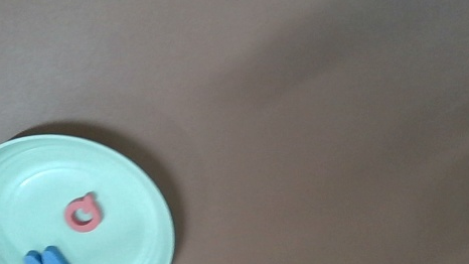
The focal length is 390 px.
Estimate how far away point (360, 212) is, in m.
0.397
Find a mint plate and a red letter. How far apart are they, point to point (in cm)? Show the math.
Mint plate: at (3, 203), depth ≈ 35.8 cm
Red letter: at (83, 212), depth ≈ 36.2 cm
Gap across the image ≈ 7.3 cm
Depth gap = 36.2 - 35.8 = 0.4 cm
Straight-line distance = √(gap across the image² + depth gap²) = √(7.3² + 0.4²) = 7.3 cm
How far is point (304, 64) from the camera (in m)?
0.342
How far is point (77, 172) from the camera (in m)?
0.352
